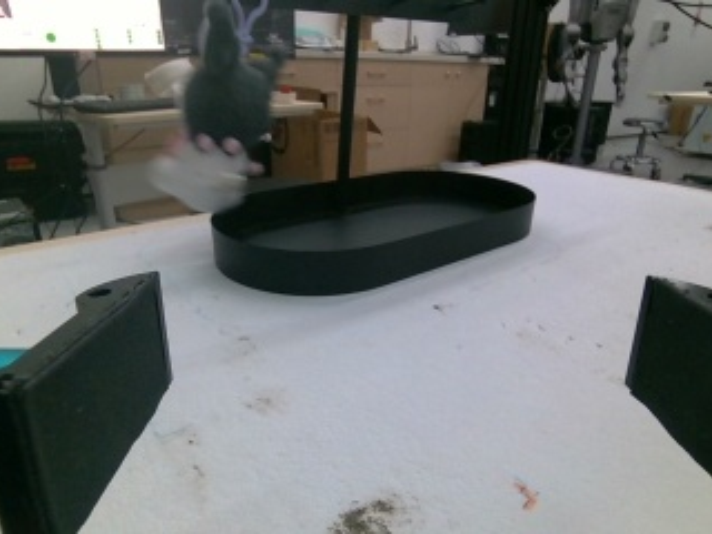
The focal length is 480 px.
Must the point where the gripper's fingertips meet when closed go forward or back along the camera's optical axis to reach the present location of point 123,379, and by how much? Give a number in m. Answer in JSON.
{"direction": "back", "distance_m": 0.038}

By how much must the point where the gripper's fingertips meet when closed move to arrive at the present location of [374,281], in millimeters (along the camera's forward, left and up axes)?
(198, -4, -2)

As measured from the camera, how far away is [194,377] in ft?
0.728

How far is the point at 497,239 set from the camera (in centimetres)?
38.2

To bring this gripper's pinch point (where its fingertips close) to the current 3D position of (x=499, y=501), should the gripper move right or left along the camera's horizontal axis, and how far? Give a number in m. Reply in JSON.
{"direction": "right", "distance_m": 0.040}

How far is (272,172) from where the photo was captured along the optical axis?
2.723 metres

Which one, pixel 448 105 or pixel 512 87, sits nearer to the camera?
pixel 512 87

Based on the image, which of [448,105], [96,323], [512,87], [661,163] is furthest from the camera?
[661,163]

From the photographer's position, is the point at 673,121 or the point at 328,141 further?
the point at 673,121

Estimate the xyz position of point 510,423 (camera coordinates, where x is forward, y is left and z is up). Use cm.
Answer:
(19.9, -6.4, -6.5)

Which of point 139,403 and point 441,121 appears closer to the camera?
point 139,403

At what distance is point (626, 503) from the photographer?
164 millimetres

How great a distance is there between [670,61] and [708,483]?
4992mm

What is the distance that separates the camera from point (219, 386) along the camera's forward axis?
217 millimetres

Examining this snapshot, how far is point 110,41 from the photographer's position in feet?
4.901

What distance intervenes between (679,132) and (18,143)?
4918 millimetres

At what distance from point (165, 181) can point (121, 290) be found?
11.78 inches

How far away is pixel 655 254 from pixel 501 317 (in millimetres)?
187

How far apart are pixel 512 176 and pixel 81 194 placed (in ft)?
8.194

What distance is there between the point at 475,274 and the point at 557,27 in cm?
341.5

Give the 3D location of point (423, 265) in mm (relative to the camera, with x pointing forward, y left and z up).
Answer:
(336, -47, 1)

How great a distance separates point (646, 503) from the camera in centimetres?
16.4

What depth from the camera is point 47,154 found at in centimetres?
235.8

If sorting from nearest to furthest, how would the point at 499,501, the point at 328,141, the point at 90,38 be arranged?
the point at 499,501, the point at 90,38, the point at 328,141

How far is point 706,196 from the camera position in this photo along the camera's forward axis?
1.832 ft

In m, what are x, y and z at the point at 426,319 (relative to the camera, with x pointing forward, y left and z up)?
(0.279, -0.040, -0.030)

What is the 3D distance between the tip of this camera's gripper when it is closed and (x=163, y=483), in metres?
0.114
